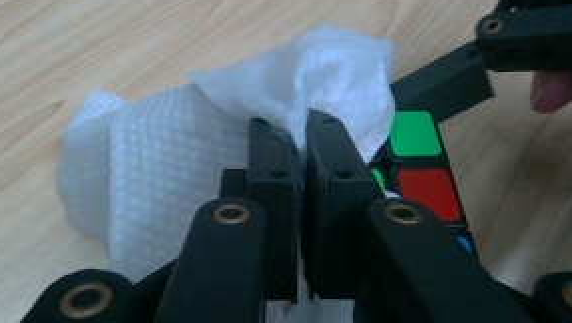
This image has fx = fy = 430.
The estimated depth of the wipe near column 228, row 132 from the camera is 11.2 cm.
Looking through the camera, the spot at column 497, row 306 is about 5.5 cm away.
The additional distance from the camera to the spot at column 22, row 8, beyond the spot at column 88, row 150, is 4.5 cm.
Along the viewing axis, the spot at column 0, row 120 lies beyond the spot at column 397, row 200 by 9.2 cm.
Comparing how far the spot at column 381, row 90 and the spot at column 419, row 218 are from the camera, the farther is the spot at column 381, row 90.
